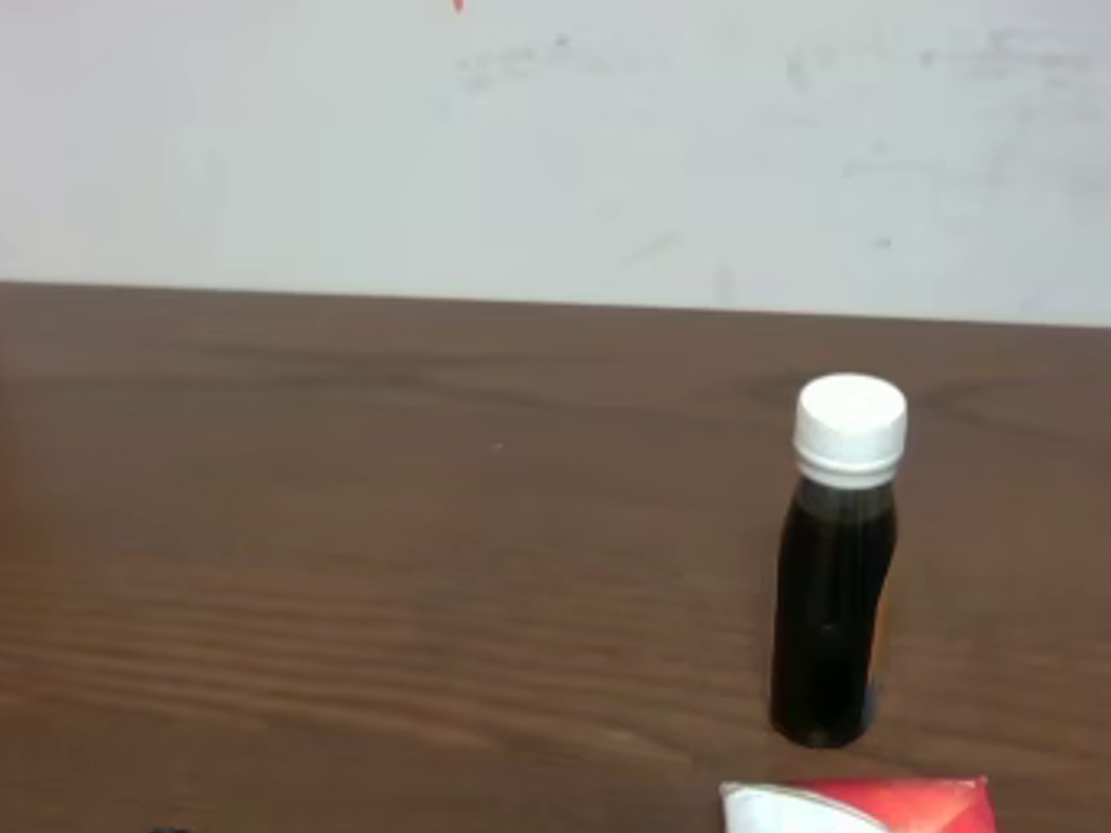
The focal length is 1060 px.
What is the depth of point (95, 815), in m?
0.311
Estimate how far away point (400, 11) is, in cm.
54.5
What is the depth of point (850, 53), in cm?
52.6
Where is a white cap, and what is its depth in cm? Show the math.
Pixel: (853, 406)
Edges: (850, 374), (850, 487)
Size in the image = 487 - 374 = 113 px
Actual size: about 3.2 cm
Depth = focal length * actual size / size in the image = 1060 * 3.2 / 113 = 30.0 cm
